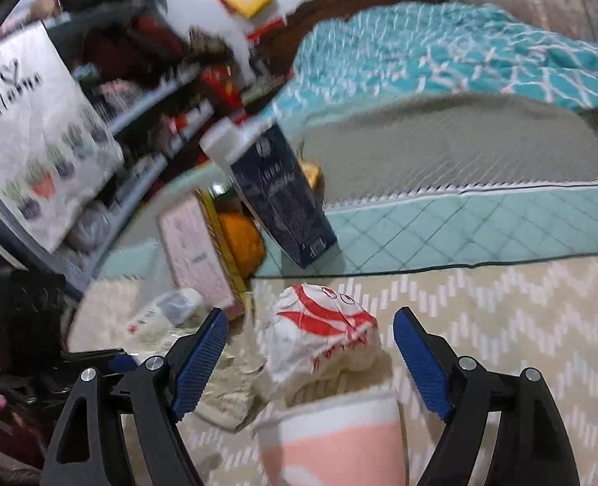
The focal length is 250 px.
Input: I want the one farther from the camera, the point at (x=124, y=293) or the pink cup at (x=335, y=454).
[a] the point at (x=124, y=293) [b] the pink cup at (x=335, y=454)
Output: [a]
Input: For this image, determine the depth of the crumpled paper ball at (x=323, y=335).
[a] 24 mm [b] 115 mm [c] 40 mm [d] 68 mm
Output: [b]
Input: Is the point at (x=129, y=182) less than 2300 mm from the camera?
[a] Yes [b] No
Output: [a]
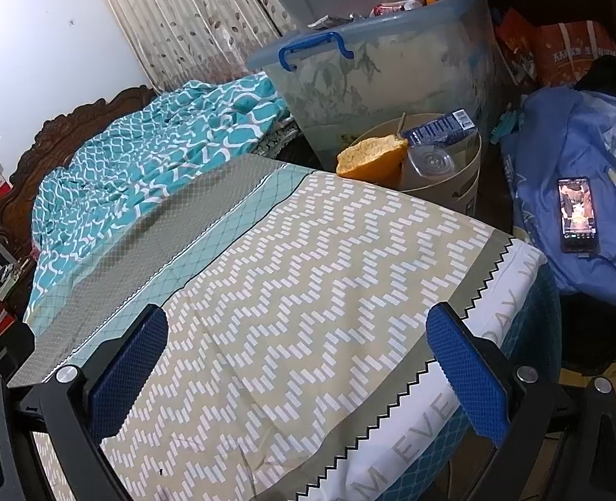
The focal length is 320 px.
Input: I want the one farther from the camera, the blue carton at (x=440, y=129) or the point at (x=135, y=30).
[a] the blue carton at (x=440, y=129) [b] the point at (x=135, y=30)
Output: [b]
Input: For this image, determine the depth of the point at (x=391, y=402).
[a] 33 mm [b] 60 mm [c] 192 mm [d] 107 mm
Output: [c]
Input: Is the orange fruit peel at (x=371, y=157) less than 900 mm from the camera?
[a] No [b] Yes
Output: [b]
